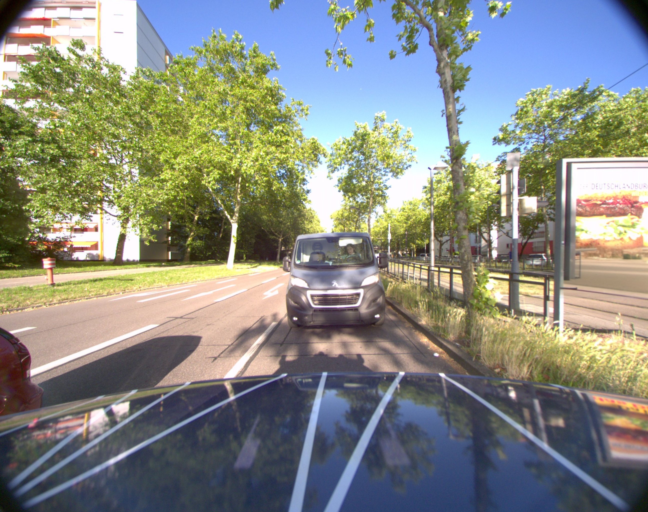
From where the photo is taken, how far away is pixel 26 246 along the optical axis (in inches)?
566

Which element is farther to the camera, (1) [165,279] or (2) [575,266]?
(1) [165,279]

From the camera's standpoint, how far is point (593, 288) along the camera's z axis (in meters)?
3.15

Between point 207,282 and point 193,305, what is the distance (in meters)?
8.15

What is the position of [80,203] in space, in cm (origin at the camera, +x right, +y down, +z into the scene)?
(-1600, -359, 1490)

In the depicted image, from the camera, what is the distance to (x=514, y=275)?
5.48m

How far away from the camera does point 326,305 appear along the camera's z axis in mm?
4131

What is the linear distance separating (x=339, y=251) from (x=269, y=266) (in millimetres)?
26452

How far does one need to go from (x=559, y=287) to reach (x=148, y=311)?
10391 millimetres

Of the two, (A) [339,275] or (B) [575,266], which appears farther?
(A) [339,275]

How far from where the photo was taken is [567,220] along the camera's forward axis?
10.6 feet

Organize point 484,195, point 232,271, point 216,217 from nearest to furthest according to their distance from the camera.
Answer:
point 484,195
point 232,271
point 216,217

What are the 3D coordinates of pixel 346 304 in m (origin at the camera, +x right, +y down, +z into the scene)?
(0.38, 0.83, 4.13)

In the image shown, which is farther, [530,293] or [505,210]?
[505,210]

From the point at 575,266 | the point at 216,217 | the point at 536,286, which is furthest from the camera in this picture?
the point at 216,217

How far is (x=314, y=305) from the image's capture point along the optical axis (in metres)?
4.30

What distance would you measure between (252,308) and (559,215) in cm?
762

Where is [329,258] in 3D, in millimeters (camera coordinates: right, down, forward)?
(122, -3, 6332)

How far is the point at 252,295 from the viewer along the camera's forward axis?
10.4m

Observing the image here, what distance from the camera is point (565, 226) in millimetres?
3213

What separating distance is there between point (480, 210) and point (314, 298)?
3449mm

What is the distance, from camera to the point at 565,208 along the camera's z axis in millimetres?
3192

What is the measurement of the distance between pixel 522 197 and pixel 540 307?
11.1ft
